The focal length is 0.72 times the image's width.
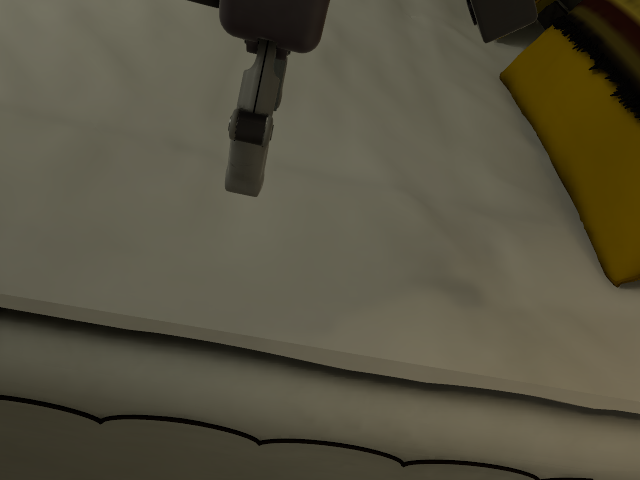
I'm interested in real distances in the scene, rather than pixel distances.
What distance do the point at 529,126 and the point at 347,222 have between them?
400 millimetres

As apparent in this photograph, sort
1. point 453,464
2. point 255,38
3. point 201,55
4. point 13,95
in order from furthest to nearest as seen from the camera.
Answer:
point 201,55 > point 13,95 > point 453,464 > point 255,38

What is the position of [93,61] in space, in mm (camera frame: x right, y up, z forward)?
(-261, 206, 538)

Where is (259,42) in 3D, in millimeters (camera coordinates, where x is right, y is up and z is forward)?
(-25, 81, 191)

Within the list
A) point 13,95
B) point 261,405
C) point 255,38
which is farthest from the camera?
point 13,95

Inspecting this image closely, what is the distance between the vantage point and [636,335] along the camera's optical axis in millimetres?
432

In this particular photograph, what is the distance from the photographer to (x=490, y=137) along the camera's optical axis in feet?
2.081

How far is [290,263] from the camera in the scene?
392mm

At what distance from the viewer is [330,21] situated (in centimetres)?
78.9

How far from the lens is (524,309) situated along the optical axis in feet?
1.388

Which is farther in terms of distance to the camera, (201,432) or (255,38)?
(201,432)

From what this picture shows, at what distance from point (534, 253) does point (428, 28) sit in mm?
572

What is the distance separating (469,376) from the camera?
363 millimetres

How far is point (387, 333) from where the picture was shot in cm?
36.3

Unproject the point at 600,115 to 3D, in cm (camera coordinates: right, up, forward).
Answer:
(30.4, 13.5, 50.6)

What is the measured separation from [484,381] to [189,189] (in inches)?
11.86

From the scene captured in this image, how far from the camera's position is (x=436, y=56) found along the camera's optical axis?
79.3cm

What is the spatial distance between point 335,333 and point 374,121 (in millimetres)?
325

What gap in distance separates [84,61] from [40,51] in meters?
0.049

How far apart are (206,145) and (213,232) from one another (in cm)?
13.2

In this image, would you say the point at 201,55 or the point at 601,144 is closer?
the point at 601,144

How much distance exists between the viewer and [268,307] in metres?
0.358

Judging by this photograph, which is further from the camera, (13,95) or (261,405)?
(13,95)
